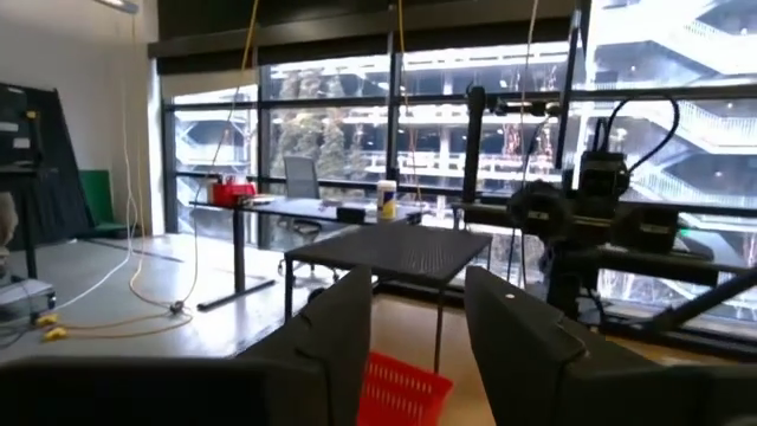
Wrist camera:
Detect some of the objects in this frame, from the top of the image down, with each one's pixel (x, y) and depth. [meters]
- gray office chair: [301, 175]; 3.620 m
- green board: [96, 184]; 4.456 m
- red box: [222, 194]; 2.627 m
- black panel: [59, 212]; 4.113 m
- yellow cable connector: [43, 321]; 2.406 m
- yellow cable connector: [58, 333]; 2.261 m
- red plastic basket: [394, 392]; 0.436 m

